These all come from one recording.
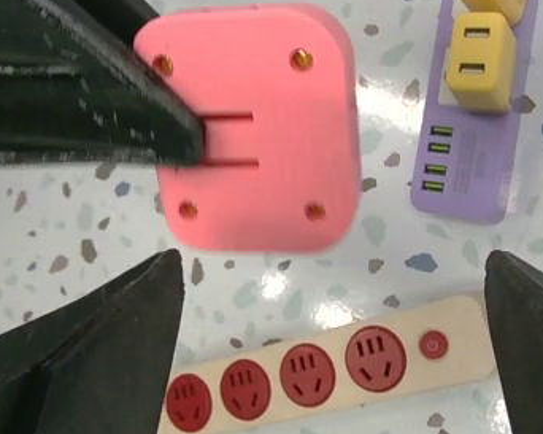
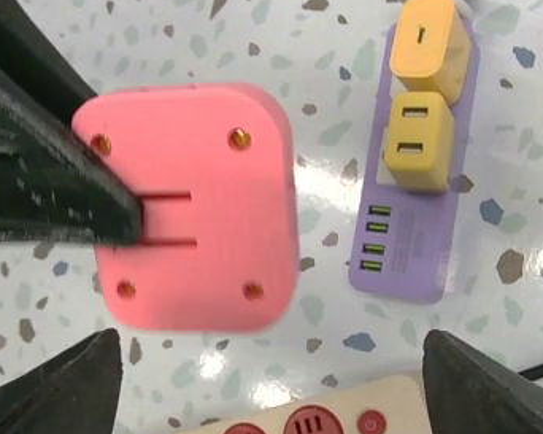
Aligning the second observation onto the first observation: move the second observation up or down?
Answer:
Up.
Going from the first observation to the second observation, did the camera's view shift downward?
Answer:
No.
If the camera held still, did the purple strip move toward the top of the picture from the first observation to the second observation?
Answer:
No.
